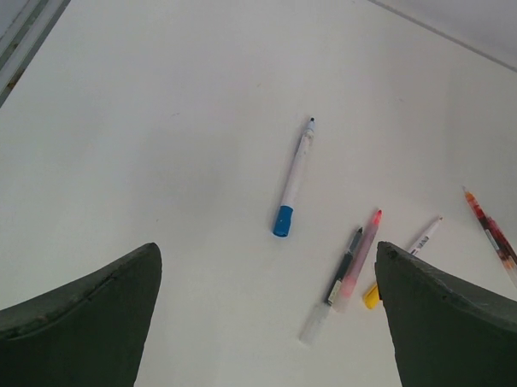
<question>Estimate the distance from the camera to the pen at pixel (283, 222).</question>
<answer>40.1 cm.</answer>
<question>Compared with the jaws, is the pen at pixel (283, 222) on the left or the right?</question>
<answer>Right.</answer>
